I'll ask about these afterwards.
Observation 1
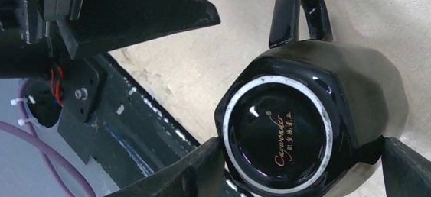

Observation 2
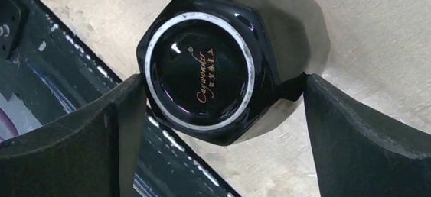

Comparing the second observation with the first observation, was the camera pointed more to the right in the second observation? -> yes
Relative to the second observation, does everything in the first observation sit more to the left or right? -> right
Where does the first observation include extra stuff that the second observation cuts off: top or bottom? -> top
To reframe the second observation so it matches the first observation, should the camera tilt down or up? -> up
